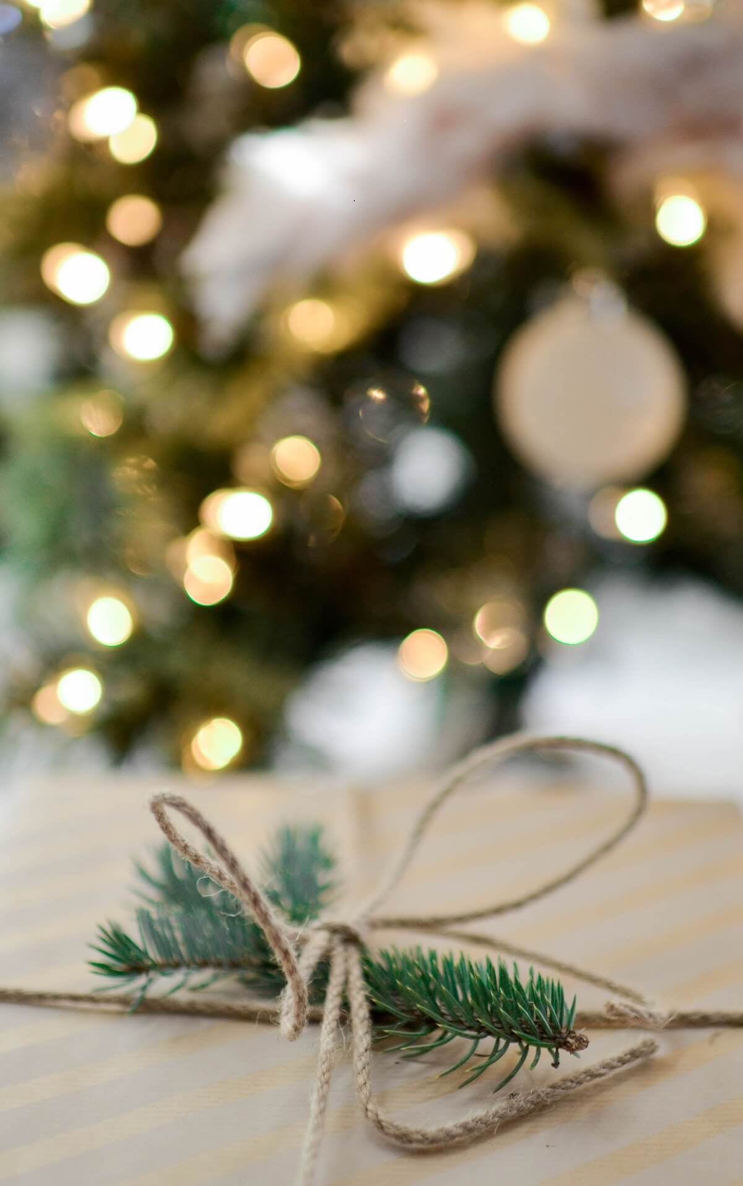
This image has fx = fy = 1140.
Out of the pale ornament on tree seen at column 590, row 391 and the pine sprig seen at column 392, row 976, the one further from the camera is the pale ornament on tree.
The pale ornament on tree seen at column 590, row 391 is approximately 3.1 inches in width.
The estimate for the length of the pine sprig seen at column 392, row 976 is 5.0 inches.
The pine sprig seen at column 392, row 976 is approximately 1.7 inches in width.
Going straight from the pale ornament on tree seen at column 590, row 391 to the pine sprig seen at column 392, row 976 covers 10.8 inches.
